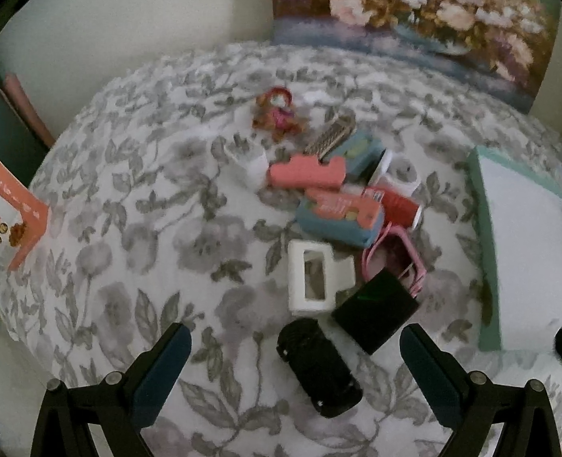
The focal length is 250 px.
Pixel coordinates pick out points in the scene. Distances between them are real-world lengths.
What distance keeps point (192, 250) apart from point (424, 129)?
301mm

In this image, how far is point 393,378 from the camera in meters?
0.151

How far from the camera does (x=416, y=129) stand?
259 mm

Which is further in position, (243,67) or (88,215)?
(243,67)

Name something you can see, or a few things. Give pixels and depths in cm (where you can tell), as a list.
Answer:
- orange leaflet (1, 215)
- black box (376, 309): 15.6 cm
- blue-and-pink box (337, 216): 19.4 cm
- black oblong case (320, 372): 14.1 cm
- pink bar (306, 172): 21.9 cm
- doll (276, 113): 26.0 cm

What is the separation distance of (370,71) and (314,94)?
0.126 meters

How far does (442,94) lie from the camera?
0.979 ft

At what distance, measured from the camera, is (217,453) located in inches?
5.18

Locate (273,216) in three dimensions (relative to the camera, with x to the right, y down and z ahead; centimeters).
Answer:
(-0.6, -1.1, 21.9)

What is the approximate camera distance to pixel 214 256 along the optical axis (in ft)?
0.677

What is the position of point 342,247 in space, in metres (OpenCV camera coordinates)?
(0.051, 0.016, 0.201)

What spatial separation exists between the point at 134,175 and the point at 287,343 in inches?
10.05

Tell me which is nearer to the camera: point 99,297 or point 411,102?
point 99,297

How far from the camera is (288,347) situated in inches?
6.04

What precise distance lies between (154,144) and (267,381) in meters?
0.298

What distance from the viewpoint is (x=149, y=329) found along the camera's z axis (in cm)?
18.1

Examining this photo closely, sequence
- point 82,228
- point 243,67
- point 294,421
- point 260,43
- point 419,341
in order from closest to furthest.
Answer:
point 419,341
point 294,421
point 82,228
point 243,67
point 260,43

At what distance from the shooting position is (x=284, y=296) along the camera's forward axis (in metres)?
0.188
